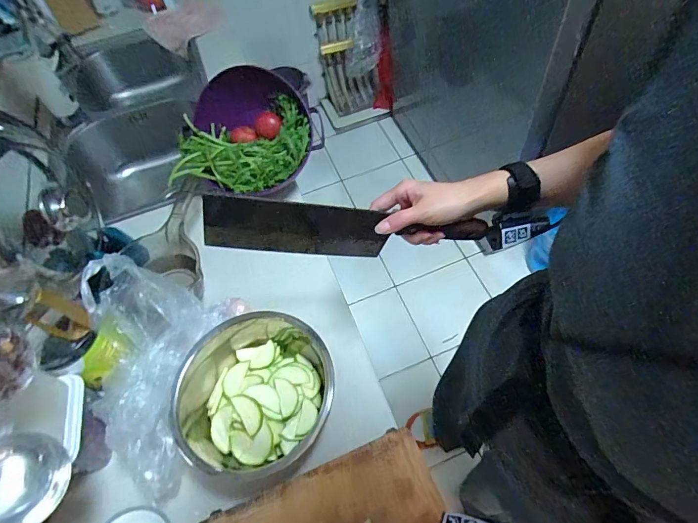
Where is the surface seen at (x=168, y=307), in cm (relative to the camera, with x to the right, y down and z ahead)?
(-26.5, 6.8, 59.4)

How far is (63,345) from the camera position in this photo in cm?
55.0

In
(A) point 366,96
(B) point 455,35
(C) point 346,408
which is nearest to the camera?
(C) point 346,408

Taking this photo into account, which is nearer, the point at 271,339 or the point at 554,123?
the point at 271,339

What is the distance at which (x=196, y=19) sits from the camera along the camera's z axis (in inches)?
48.48

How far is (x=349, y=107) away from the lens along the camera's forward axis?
1.969 m

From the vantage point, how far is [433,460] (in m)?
1.239

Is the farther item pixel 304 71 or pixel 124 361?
pixel 304 71

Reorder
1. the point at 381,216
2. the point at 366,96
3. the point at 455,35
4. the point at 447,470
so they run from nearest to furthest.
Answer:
the point at 381,216 < the point at 447,470 < the point at 455,35 < the point at 366,96

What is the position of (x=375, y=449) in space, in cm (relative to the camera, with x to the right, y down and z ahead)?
(3.8, 25.5, 53.3)

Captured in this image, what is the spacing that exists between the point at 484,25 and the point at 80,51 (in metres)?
1.505

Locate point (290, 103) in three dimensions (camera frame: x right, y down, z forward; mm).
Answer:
(-114, -316, 789)

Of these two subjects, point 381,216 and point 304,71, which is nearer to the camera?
point 381,216

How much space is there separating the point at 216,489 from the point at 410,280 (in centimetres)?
110.9

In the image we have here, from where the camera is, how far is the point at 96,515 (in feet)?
1.895

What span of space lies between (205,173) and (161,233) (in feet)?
0.467

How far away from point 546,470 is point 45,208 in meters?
0.752

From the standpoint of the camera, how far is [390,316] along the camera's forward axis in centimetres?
150.3

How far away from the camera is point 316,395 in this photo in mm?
583

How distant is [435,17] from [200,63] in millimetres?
971

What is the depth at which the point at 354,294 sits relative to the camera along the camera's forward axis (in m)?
1.538

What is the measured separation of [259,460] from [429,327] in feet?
3.366

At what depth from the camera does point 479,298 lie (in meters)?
1.500
